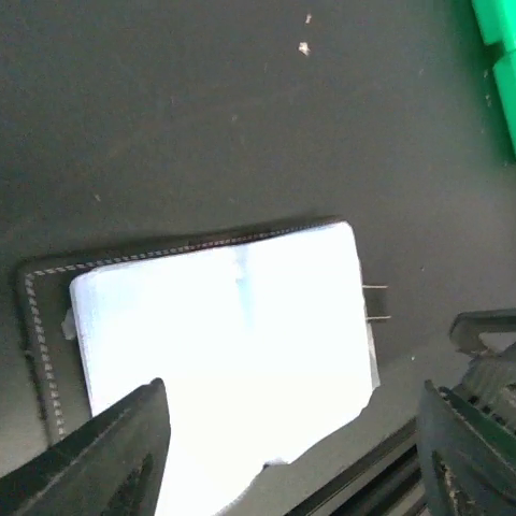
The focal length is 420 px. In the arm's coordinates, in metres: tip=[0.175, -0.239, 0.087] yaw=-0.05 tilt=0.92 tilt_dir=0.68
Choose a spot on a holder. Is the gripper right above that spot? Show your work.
Holder: at (215, 323)
Spot straight below the gripper: (153, 373)
Error right in the image: about 0.023 m
Error up in the image: about 0.016 m
Image right, in the arm's axes = (cos(yaw), sin(yaw)) = (cos(-0.05), sin(-0.05)) = (0.999, -0.050)
Image up, in the arm's axes = (-sin(yaw), cos(yaw)) = (0.050, 0.999)
Move = error right * image right + error up * image up = 0.023 * (0.999, -0.050) + 0.016 * (0.050, 0.999) = (0.024, 0.015) m
Goal = tip + move = (0.175, -0.239) + (0.024, 0.015) = (0.199, -0.224) m
Length of the move = sqrt(0.024^2 + 0.015^2) = 0.028 m
Lined up (within 0.02 m)? 0.028 >= 0.02, so no
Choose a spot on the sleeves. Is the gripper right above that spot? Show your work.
Sleeves: at (268, 280)
Spot straight below the gripper: (153, 373)
Error right in the image: about 0.048 m
Error up in the image: about 0.034 m
Image right, in the arm's axes = (cos(yaw), sin(yaw)) = (cos(-0.05), sin(-0.05)) = (0.999, -0.050)
Image up, in the arm's axes = (-sin(yaw), cos(yaw)) = (0.050, 0.999)
Move = error right * image right + error up * image up = 0.048 * (0.999, -0.050) + 0.034 * (0.050, 0.999) = (0.050, 0.032) m
Goal = tip + move = (0.175, -0.239) + (0.050, 0.032) = (0.225, -0.207) m
Length of the move = sqrt(0.050^2 + 0.032^2) = 0.059 m
Lined up (within 0.02 m)? 0.059 >= 0.02, so no
